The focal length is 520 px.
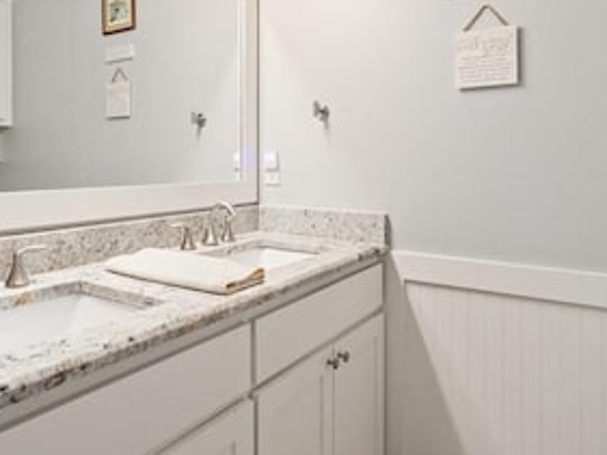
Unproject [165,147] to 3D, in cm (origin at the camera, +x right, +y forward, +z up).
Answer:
(-47, 167, 27)

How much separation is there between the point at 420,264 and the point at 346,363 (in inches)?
15.8

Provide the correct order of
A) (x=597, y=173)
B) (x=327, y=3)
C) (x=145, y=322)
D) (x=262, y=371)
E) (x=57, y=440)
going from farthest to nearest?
(x=327, y=3) > (x=597, y=173) > (x=262, y=371) > (x=145, y=322) > (x=57, y=440)

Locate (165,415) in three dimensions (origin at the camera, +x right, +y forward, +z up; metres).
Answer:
(-0.25, 0.93, -0.32)

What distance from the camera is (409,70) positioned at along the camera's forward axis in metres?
1.68

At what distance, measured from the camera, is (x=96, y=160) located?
143cm

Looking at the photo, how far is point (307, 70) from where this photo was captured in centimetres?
187

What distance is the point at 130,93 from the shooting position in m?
1.54

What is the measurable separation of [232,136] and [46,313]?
39.8 inches

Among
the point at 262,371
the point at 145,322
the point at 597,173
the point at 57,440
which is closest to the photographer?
the point at 57,440

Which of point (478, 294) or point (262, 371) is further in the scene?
point (478, 294)

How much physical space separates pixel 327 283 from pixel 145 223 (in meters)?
0.57

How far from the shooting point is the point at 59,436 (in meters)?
0.74

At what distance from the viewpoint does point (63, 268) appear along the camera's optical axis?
1.30m

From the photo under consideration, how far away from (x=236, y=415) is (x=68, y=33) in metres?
1.07

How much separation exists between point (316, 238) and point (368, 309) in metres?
0.33

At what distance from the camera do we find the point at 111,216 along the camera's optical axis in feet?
4.76

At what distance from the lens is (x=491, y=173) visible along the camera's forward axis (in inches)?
62.9

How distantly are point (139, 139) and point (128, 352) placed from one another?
0.93 m

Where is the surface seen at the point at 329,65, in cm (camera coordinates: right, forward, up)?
(8, 182, 58)

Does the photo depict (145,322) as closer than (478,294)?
Yes

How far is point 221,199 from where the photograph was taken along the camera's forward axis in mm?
1856

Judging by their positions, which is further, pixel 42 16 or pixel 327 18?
pixel 327 18
